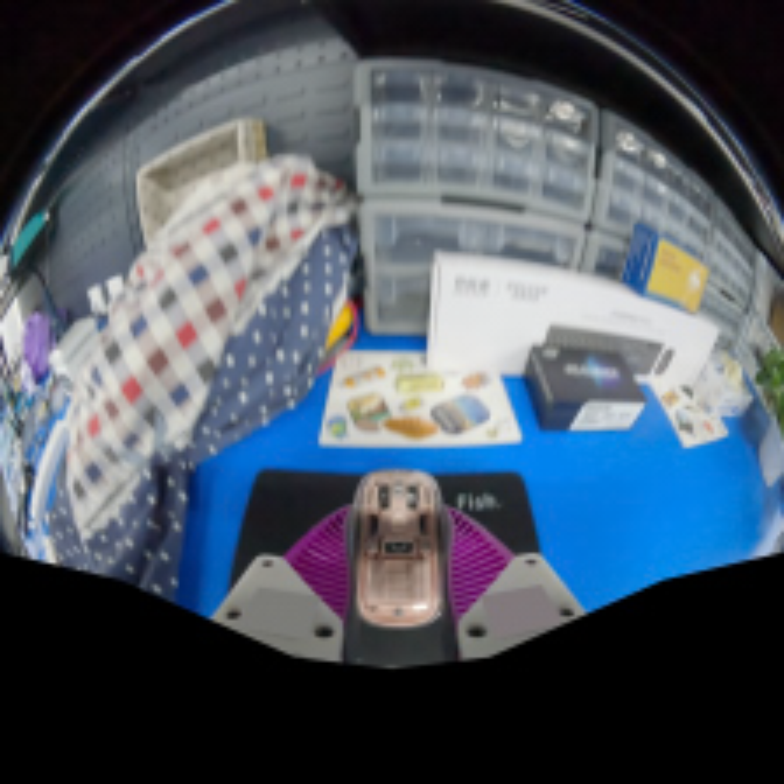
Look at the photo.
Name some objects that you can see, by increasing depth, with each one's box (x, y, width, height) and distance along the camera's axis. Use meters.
1. checkered cloth: [66, 158, 288, 378]; 0.210 m
2. black mouse pad: [231, 469, 308, 115]; 0.251 m
3. small black box: [525, 346, 123, 84]; 0.288 m
4. checkered cloth: [49, 228, 308, 381]; 0.293 m
5. clear plastic drawer cabinet: [581, 228, 49, 52]; 0.304 m
6. white keyboard box: [427, 252, 291, 133]; 0.324 m
7. clear plastic drawer cabinet: [360, 200, 224, 136]; 0.338 m
8. sticker sheet: [318, 350, 204, 98]; 0.352 m

